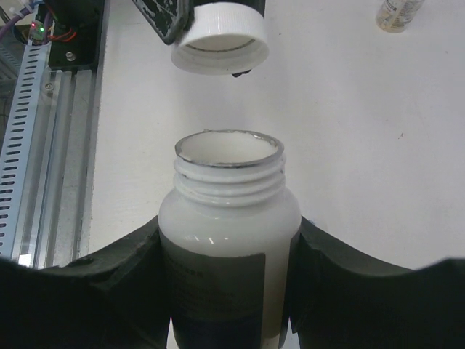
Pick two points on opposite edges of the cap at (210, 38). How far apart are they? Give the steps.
Actual span ≈ 3.3 cm
Edges: (179, 38), (266, 38)
Apparent span = 266 - 179 = 87 px
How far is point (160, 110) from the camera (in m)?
0.392
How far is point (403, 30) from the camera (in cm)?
44.6
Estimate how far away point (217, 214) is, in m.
0.083
